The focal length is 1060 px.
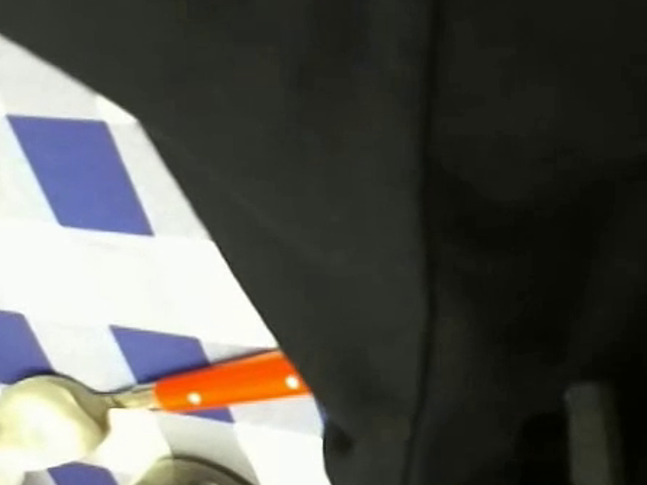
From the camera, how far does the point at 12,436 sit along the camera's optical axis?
450 mm

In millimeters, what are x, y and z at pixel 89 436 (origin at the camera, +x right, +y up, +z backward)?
(-91, -78, -448)

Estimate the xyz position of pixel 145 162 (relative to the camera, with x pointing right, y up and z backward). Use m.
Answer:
(-0.052, 0.024, -0.346)

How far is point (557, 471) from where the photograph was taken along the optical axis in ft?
0.466

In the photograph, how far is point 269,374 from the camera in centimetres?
37.3

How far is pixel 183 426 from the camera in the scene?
0.430 metres

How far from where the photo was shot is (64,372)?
0.448m

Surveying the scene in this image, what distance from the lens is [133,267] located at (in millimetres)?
382

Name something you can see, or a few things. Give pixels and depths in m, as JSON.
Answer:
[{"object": "spoon", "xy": [225, 381], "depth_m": 0.387}]

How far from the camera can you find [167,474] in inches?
17.06

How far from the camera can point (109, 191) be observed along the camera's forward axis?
1.191 feet

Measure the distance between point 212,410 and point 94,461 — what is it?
0.089 meters
